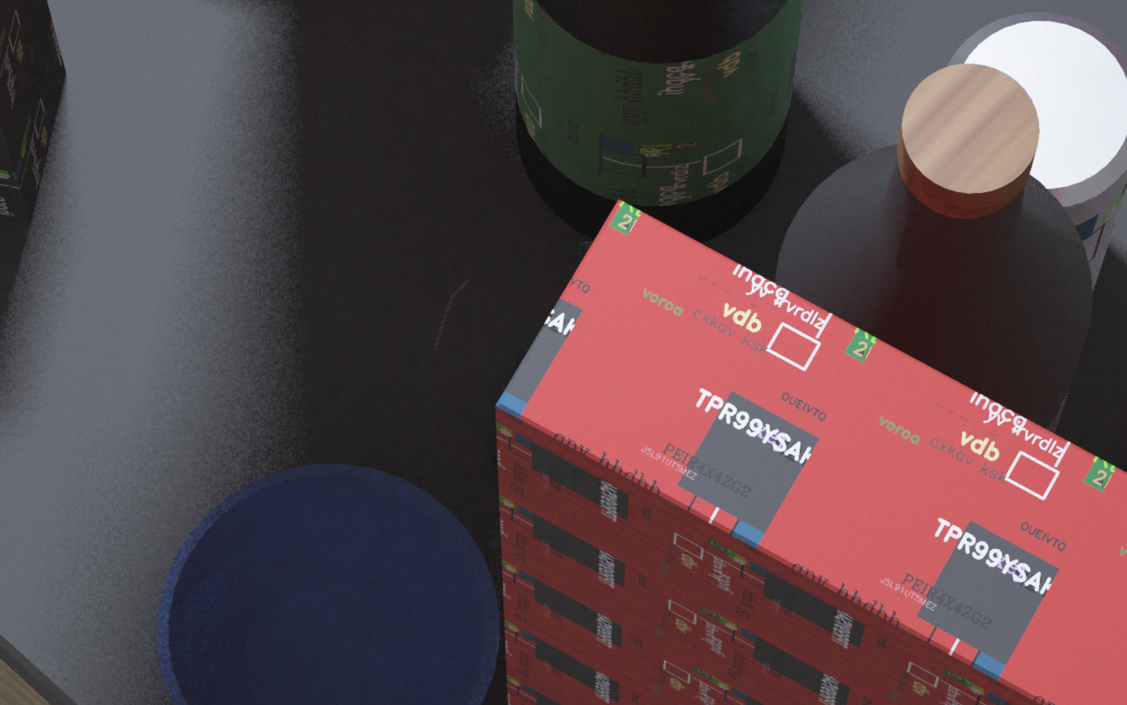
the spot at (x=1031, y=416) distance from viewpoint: 1.2 meters
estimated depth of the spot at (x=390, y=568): 1.4 meters
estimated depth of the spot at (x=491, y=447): 1.4 meters
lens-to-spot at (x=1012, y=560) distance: 1.1 meters
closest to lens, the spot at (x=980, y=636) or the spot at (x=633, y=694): the spot at (x=980, y=636)
